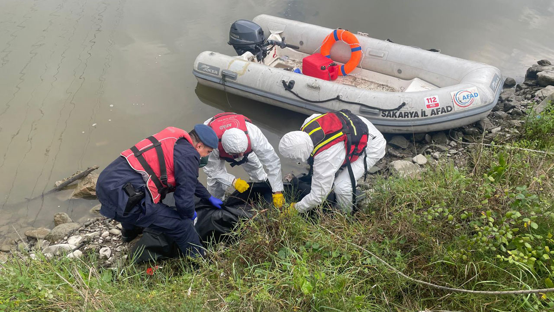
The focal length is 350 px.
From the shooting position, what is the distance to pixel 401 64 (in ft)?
16.8

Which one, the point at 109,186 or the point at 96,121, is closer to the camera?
the point at 109,186

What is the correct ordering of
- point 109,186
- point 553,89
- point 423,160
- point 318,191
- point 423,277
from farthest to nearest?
point 553,89 → point 423,160 → point 318,191 → point 109,186 → point 423,277

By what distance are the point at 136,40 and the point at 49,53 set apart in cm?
154

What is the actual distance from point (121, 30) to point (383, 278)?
7.15 metres

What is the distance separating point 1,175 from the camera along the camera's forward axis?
4363 millimetres

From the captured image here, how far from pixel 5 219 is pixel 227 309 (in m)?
3.36

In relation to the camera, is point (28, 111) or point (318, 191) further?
point (28, 111)

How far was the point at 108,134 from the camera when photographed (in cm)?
491

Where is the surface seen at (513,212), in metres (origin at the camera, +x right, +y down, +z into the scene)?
(1.20, 0.28, 1.77)

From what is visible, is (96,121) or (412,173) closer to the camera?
(412,173)

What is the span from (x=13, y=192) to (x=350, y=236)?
159 inches

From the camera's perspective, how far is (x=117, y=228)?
3365mm

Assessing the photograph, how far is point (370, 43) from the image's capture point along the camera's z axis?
209 inches

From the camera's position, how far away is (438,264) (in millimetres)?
2074

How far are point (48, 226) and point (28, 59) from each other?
415cm

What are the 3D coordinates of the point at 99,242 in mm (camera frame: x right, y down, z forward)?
(-1636, 801, 3223)

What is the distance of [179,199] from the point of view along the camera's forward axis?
8.58 feet

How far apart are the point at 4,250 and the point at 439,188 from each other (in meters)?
3.95

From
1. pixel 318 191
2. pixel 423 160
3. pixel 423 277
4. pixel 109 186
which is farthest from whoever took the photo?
pixel 423 160

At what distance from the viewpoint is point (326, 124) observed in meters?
2.95

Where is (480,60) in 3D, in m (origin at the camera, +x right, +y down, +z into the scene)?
(3.60, -1.69, 6.17)

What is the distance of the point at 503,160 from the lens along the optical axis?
251 cm
